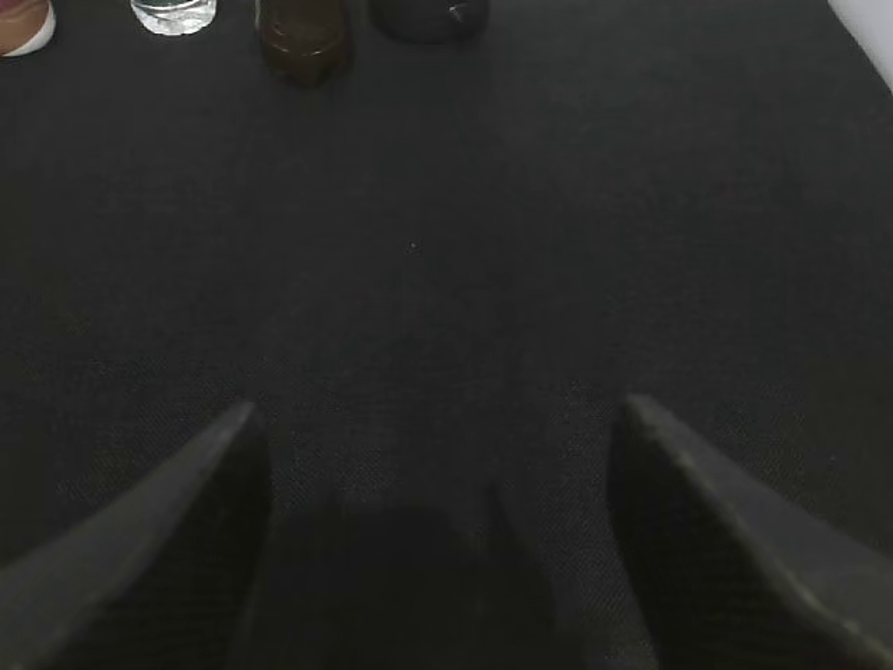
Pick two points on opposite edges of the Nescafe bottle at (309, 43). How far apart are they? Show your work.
True size ≈ 4.8 cm
Opposite edges: (261, 43), (352, 43)
Apparent size = 352 - 261 = 91 px
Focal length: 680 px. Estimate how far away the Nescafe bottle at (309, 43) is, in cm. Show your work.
Depth = focal length · true size / apparent size = 680 · 4.8 / 91 = 35.9 cm
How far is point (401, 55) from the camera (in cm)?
39.8
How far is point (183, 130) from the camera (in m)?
0.356
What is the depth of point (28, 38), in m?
0.368
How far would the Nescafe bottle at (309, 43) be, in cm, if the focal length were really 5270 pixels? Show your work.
Depth = focal length · true size / apparent size = 5270 · 4.8 / 91 = 278.0 cm
